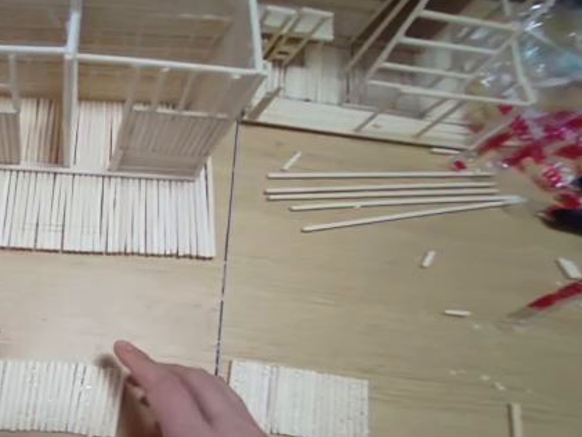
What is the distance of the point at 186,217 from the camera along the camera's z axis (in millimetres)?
357

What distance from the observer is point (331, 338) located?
1.168ft

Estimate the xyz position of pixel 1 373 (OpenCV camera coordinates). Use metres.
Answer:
(-0.162, 0.120, 0.221)

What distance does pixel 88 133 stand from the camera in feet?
1.197

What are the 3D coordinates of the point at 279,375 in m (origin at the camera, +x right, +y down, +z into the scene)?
(0.003, 0.137, 0.314)

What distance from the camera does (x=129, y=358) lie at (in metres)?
0.226

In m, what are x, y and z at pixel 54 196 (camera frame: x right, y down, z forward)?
(-0.161, -0.034, 0.318)

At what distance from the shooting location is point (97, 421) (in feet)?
0.765

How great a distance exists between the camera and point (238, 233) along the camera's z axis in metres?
0.377

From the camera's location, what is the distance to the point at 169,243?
1.112ft

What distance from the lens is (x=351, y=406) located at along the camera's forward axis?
0.324 metres

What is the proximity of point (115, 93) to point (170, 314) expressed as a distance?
0.240 m

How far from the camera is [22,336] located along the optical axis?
0.245 m
